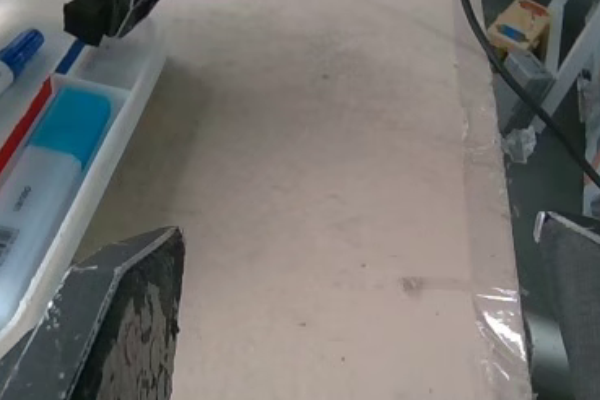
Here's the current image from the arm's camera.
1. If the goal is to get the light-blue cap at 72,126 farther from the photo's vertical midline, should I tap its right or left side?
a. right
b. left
a.
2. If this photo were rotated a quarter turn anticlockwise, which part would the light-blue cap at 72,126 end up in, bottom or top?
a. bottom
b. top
a.
